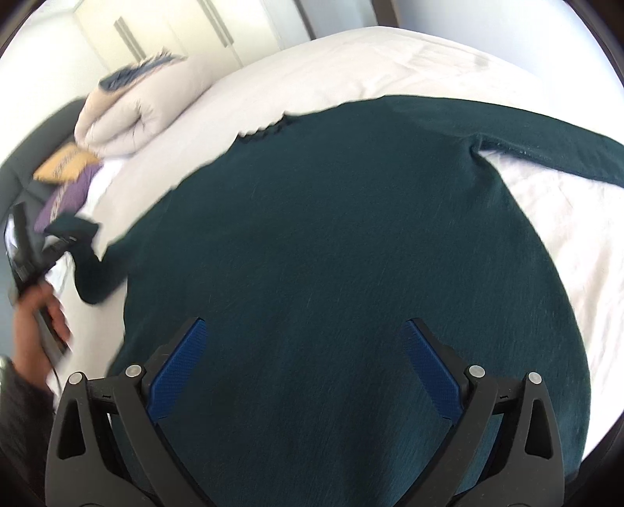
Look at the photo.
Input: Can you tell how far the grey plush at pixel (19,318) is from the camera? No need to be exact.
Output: no grey plush visible
Input: Where in the image can you see the folded duvet?
Output: (132,113)
Input: Depth estimate for the dark green sweater at pixel (332,233), please. No need to be exact.
Output: 0.22 m
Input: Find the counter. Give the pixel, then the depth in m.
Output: not found
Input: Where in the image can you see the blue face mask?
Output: no blue face mask in this image
